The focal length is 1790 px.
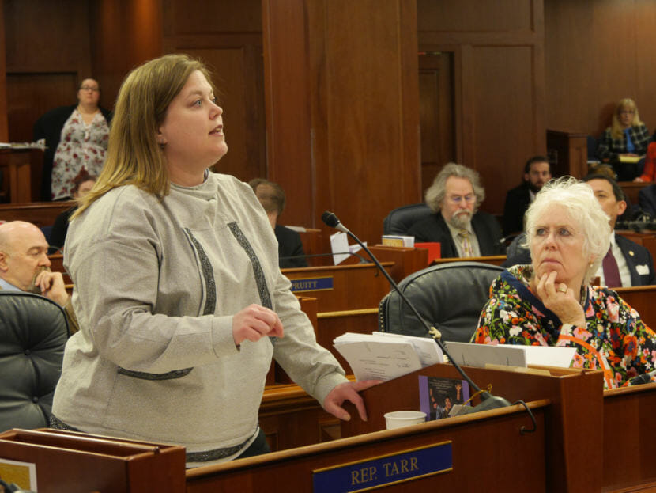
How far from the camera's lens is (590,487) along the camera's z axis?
3.43 m

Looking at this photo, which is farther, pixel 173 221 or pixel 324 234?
pixel 324 234

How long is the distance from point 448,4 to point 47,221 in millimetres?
5350

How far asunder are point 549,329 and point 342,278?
12.6ft

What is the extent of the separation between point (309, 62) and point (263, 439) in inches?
392

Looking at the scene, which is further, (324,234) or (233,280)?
(324,234)

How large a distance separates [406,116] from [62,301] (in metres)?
7.00

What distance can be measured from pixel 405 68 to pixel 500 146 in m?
5.13

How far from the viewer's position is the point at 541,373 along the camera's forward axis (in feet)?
11.2

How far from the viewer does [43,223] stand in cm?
1572

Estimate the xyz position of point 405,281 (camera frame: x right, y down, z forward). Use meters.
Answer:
(0.26, 0.12, 5.98)

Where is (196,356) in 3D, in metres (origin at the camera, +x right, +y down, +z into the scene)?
(-0.23, 0.19, 3.09)

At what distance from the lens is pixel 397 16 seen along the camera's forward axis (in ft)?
45.3

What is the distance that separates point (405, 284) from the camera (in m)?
5.95

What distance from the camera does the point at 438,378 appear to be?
11.9ft

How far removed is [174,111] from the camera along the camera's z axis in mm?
3500

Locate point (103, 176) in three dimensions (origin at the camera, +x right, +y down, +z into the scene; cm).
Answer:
(-44, -14, 352)

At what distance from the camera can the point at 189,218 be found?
11.4ft

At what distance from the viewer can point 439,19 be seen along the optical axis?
18.8 m

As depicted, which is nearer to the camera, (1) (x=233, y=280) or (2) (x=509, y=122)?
(1) (x=233, y=280)

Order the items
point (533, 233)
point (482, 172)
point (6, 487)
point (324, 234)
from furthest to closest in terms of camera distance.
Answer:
1. point (482, 172)
2. point (324, 234)
3. point (533, 233)
4. point (6, 487)

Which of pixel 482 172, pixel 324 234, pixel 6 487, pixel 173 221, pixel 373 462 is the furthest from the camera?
pixel 482 172

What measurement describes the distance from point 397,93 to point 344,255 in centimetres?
411
